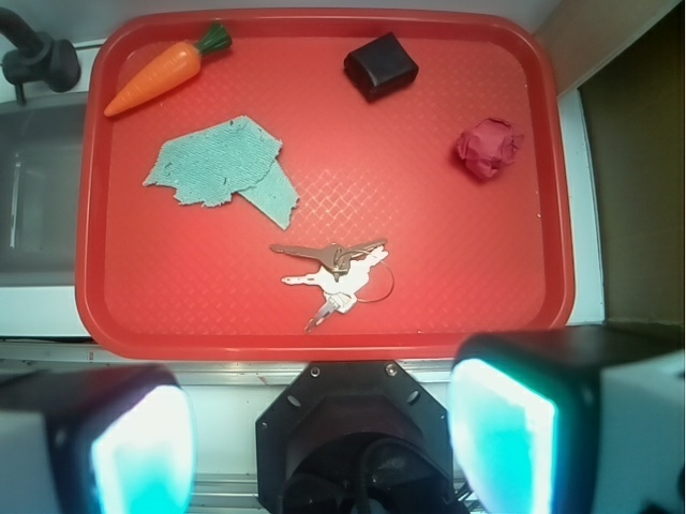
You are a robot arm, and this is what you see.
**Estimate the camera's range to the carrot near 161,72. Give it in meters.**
approximately 0.280 m

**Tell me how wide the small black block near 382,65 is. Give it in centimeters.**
approximately 5.0 cm

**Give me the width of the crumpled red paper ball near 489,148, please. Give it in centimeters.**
approximately 4.9 cm

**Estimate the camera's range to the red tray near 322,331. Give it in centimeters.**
approximately 28.8 cm

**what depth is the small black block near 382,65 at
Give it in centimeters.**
approximately 28.6 cm

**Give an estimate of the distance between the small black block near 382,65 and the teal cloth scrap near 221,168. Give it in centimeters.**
approximately 15.7 cm

